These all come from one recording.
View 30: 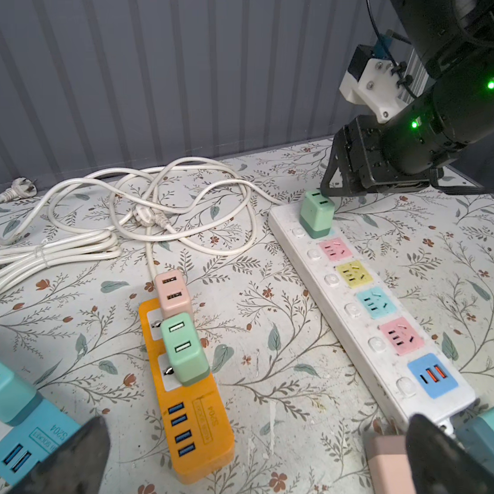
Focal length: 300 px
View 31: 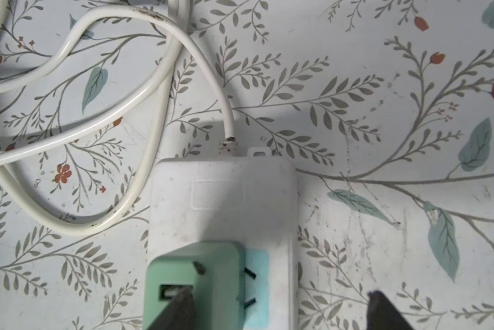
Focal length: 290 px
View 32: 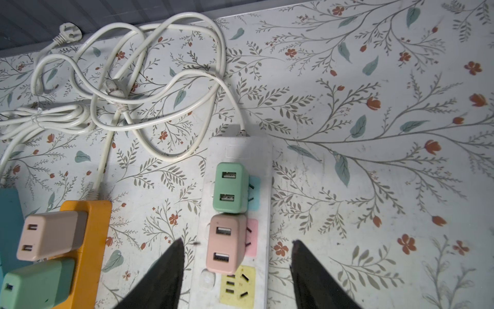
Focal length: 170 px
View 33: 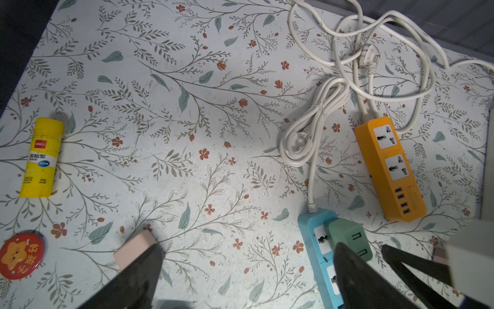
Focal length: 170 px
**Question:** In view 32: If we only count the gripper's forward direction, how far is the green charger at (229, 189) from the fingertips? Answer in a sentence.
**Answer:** Projected onto the approach axis, the distance from the fingertips to the green charger at (229, 189) comes to 5.7 cm.

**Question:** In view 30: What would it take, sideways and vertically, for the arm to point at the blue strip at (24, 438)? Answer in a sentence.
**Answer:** The end effector points straight at the blue strip at (24, 438) after shifting 17.5 cm to the left and 12.6 cm down.

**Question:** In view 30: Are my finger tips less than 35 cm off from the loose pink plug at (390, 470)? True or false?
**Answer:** true

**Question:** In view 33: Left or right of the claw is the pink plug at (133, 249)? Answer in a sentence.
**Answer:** The lateral correction needed for the pink plug at (133, 249) is to the left.

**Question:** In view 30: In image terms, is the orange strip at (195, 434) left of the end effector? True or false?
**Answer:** true

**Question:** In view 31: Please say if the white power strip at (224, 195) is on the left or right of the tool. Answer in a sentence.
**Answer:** To line up with the white power strip at (224, 195), the gripper must shift left.

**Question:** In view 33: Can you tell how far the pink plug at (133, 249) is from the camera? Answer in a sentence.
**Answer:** Along the camera's viewing axis, the pink plug at (133, 249) is 21.4 cm out.

